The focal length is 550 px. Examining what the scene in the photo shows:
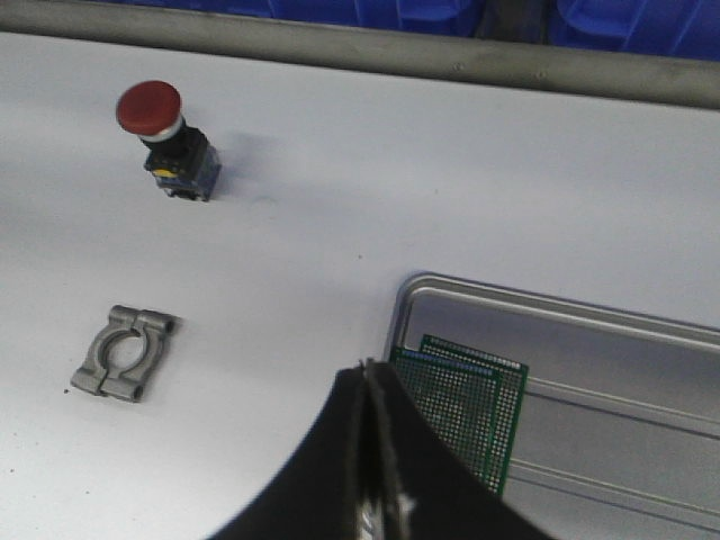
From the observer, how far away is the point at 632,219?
0.343m

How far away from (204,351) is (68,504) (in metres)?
0.103

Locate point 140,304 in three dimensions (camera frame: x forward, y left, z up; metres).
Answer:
(0.349, 0.136, -0.030)

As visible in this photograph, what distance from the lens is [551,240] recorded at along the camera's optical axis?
343 mm

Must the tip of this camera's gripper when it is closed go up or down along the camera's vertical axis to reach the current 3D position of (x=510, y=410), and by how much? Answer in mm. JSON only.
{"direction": "down", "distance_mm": 50}

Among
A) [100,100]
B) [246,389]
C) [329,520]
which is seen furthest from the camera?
[100,100]

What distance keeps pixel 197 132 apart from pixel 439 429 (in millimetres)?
234

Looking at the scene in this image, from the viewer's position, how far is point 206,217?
1.230ft

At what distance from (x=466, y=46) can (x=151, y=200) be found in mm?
241

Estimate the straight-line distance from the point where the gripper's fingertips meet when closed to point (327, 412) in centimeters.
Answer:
2.6

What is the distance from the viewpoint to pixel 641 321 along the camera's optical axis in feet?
1.011

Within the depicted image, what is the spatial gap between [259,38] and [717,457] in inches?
15.60

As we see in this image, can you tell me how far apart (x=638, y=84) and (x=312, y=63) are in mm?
234

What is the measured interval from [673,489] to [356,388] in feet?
0.817

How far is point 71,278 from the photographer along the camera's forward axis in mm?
363

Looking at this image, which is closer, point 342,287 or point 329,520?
point 329,520

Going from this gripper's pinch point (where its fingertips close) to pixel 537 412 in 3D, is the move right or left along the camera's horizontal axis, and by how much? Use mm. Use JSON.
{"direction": "right", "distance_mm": 93}

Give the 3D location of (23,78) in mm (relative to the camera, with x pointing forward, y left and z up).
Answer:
(458, 273, 147)

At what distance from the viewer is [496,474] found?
0.283 m

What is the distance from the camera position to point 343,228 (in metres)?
0.361

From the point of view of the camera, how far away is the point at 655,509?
27.0 cm

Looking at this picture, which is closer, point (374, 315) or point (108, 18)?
point (374, 315)

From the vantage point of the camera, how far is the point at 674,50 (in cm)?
35.5

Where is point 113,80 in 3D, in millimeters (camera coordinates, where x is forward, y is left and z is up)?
(445, 194, 141)

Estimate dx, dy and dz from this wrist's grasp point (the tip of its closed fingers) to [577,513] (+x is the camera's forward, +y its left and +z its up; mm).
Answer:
(156, -105, -93)

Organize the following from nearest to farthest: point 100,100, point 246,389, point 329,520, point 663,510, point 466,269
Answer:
point 329,520 < point 663,510 < point 246,389 < point 466,269 < point 100,100

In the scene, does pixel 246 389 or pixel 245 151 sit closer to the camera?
pixel 246 389
